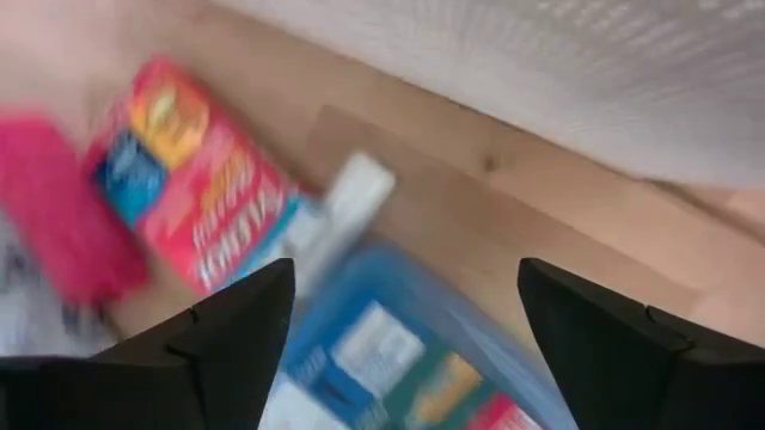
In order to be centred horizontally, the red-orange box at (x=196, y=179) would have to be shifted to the right.
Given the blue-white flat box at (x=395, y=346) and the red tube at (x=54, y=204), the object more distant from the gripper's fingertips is the red tube.
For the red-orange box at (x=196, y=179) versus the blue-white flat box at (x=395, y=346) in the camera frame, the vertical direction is up.
